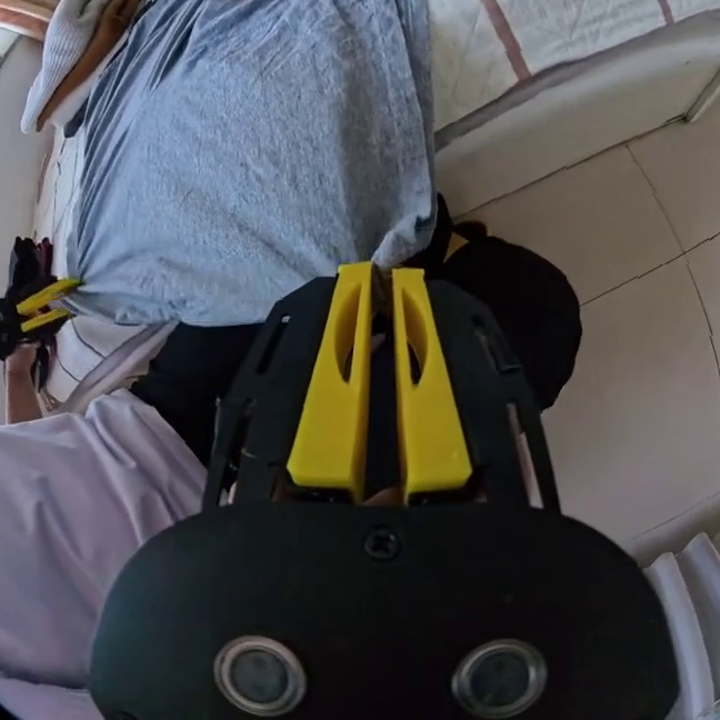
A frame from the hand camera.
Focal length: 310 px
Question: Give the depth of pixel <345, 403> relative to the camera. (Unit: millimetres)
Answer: It's 76 mm away.

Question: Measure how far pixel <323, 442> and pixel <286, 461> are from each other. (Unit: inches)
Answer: roughly 0.4 in

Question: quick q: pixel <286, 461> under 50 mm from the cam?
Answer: No.

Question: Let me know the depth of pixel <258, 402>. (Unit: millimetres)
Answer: Somewhere near 78 mm.

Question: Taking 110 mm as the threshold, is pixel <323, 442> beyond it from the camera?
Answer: No.

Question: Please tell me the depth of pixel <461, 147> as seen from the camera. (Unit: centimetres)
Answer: It's about 23.5 cm away.

